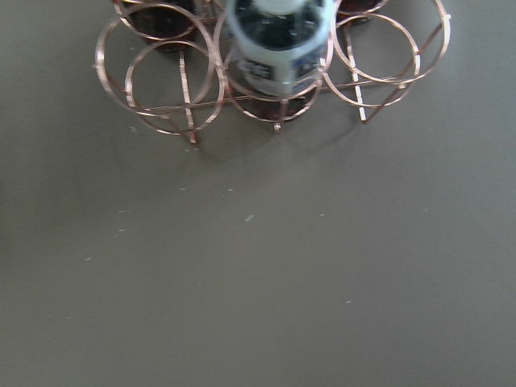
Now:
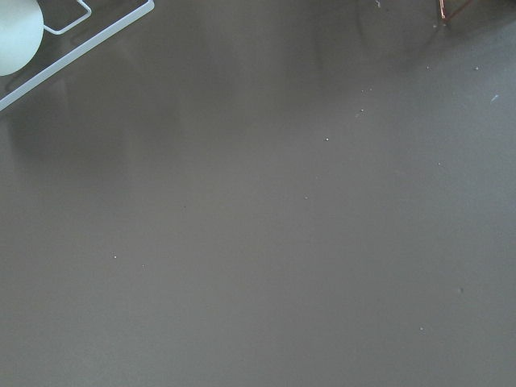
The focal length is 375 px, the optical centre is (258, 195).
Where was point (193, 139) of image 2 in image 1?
out of view
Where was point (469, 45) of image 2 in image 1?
[222, 167]
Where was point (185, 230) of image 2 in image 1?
out of view
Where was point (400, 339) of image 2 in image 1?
out of view
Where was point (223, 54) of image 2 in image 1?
out of view
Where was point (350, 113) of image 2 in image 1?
[107, 233]
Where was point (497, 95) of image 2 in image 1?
[250, 216]
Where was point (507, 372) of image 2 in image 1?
out of view
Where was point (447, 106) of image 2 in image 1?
[202, 227]
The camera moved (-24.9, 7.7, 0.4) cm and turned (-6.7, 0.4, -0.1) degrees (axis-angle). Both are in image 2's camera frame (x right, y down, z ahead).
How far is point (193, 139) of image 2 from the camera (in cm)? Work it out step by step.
Match in image 1: out of view, so can't triangulate
Depth by eye ≈ 38.3 cm
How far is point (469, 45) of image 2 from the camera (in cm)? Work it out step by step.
Match in image 1: (222, 167)
Lens distortion: small
Corrected for the turn = (222, 167) rotated by (6.7, -0.4, 0.1) degrees = (219, 122)
Shift in x = 219 - 469 = -250 px
Pixels from centre = 219 - 258 = -39 px
Depth = (focal length · move right - pixels from centre · move ahead) / shift = (375 · (-24.9) - (-39) · 0.4) / (-250) = (-9337.5 - (-15.6)) / (-250) = -9321.9 / (-250) = 37.3 cm
